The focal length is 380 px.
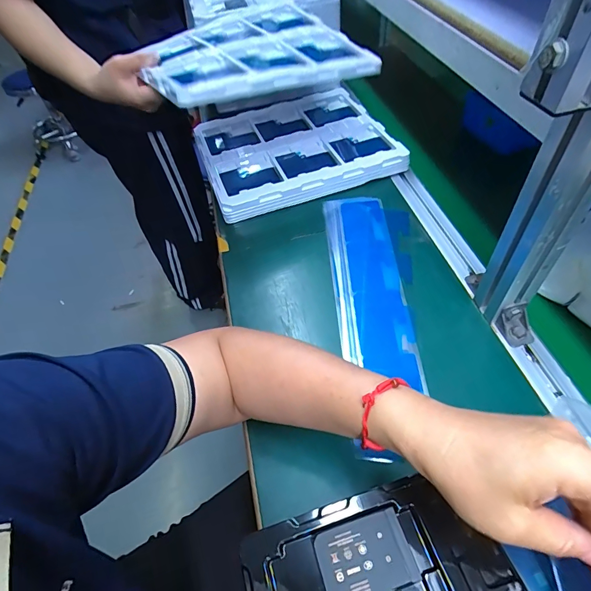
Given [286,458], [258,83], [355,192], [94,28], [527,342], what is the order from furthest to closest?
[94,28] → [355,192] → [258,83] → [527,342] → [286,458]

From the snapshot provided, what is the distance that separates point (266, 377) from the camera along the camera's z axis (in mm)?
318

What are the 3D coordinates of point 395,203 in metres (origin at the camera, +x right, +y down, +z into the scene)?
(0.156, -0.144, 0.588)

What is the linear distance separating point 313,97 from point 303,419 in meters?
0.620

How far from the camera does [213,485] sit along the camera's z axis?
54.5cm

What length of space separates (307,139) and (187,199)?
1.589 feet

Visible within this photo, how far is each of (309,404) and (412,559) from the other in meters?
0.132

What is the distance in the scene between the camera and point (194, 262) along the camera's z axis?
1.173 m

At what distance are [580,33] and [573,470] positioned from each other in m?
0.238

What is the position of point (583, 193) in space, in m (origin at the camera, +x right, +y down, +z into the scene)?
(0.232, -0.083, 0.304)

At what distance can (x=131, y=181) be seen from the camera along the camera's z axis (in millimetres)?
944

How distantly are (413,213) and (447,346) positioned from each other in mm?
219

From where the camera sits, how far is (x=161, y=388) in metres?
0.289

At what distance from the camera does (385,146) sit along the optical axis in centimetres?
63.8

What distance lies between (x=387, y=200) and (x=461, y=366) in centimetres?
28.8

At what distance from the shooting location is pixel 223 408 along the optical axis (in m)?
0.345

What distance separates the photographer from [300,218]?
1.957ft

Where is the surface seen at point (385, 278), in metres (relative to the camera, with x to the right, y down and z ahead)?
(0.117, -0.022, 0.489)

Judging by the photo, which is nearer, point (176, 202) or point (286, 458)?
point (286, 458)

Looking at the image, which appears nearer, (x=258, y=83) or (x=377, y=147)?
(x=258, y=83)

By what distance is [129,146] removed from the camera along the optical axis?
32.18 inches

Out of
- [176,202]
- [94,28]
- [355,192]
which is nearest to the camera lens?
[355,192]
